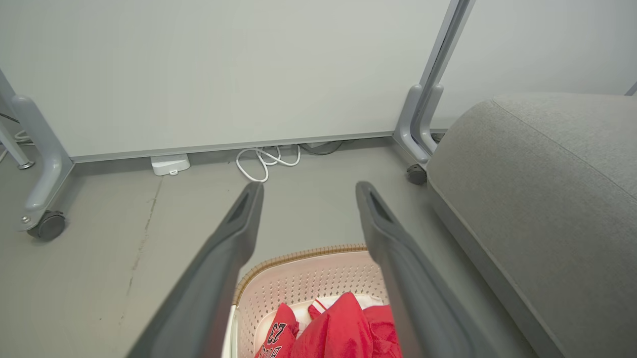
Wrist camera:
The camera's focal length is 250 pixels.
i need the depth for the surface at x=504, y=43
I'd say 68 centimetres.
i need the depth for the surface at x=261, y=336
I'd say 41 centimetres.
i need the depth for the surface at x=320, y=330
I'd say 31 centimetres.
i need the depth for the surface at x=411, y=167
I'd say 76 centimetres.
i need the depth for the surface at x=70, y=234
I'd say 52 centimetres.
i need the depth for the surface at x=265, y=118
I'd say 65 centimetres.
